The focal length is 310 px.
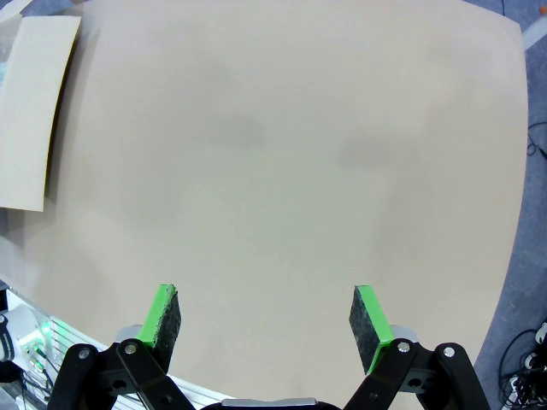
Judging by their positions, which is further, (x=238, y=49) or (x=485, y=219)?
(x=238, y=49)

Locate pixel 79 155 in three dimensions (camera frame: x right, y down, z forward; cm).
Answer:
(-34.1, -10.8, 48.5)

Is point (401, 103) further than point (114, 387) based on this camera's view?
Yes

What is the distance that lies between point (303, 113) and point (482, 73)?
8.92 inches

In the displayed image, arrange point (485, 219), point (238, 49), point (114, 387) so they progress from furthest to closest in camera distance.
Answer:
point (238, 49) > point (485, 219) > point (114, 387)

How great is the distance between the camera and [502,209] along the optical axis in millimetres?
275

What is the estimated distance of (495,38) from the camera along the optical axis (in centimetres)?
25.8

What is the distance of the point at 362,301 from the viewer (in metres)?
0.12

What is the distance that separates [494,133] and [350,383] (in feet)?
1.15

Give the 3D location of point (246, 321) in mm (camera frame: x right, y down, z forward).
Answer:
(-31, 147, 411)

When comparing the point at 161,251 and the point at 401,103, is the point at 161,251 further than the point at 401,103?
Yes

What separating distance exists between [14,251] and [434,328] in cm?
78.4

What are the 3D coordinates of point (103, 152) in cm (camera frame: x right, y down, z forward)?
(-27.8, -10.5, 46.9)

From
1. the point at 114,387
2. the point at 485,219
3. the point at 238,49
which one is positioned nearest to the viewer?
the point at 114,387

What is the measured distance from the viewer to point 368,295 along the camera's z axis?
126 millimetres

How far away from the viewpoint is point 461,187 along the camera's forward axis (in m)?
0.29

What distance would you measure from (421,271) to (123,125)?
47.8cm

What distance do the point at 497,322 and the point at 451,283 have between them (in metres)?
1.12

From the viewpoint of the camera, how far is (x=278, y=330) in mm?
393

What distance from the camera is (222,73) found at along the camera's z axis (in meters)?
0.40

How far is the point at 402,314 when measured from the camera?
327 millimetres

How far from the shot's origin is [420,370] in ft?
0.29

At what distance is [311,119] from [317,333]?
266 mm
